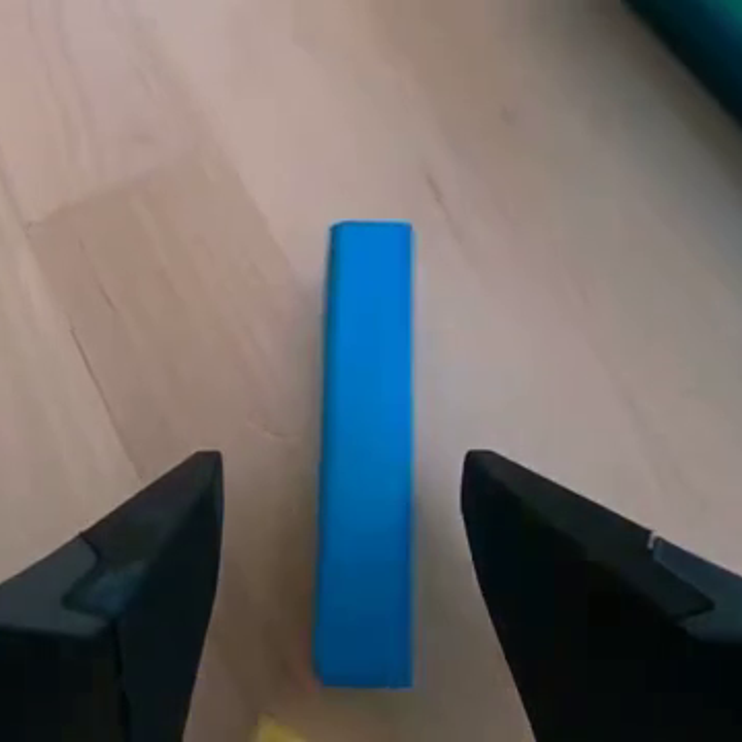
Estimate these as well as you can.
In the tool frame, the blue bar at (367, 475) is offset from the fingertips by 0.2 cm right, 0.4 cm up and 0.3 cm back.
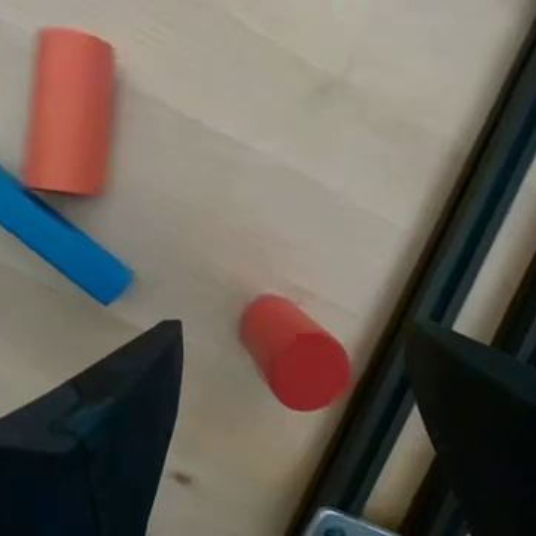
In the tool frame, the blue bar at (21, 216) is offset from the fingertips by 9.6 cm left, 1.0 cm up and 8.2 cm forward.
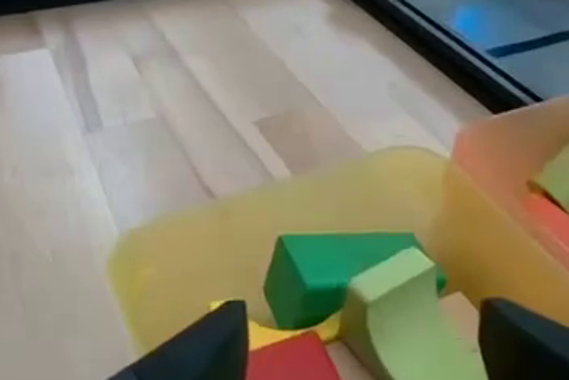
In the tool frame, the orange tray at (505, 152) is offset from the fingertips by 7.6 cm right, 1.1 cm up and 13.7 cm forward.
